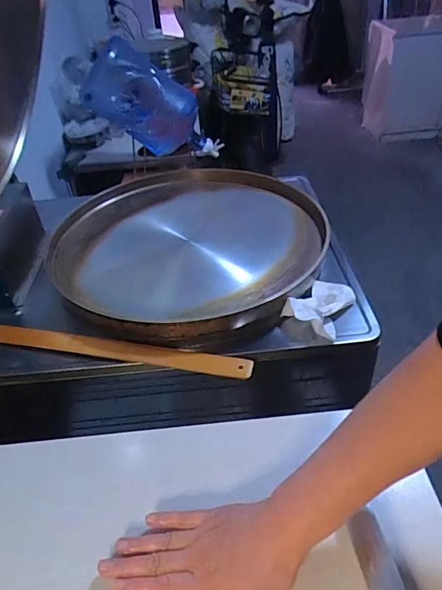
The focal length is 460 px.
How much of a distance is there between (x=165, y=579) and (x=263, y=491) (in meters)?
0.127

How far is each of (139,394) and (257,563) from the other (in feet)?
1.489

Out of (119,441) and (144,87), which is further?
(144,87)

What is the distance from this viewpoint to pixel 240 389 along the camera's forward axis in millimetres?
809

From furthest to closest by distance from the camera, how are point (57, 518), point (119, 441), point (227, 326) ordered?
point (227, 326) > point (119, 441) > point (57, 518)

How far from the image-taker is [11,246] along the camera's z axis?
3.457 ft

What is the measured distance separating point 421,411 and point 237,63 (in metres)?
2.196

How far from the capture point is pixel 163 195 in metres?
1.133

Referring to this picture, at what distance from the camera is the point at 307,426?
53.0 cm

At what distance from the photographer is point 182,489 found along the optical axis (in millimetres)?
493

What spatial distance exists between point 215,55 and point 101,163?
84.7 centimetres

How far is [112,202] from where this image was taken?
3.458 ft

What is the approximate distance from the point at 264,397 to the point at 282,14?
2.140 m

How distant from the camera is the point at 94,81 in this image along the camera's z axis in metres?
1.468

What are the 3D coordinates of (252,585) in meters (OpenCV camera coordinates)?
(0.026, 0.239, 0.378)

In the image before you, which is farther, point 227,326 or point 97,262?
point 97,262

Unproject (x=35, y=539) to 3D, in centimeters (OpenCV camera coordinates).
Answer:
(-18.9, 24.9, 46.8)

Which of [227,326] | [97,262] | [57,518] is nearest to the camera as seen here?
[57,518]

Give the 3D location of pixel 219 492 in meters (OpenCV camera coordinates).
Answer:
(-0.002, 0.210, 0.489)

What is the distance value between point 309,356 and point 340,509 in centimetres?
41.3

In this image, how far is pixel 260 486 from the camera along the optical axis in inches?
18.98

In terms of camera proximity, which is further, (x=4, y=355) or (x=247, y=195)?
(x=247, y=195)

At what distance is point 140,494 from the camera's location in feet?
1.601
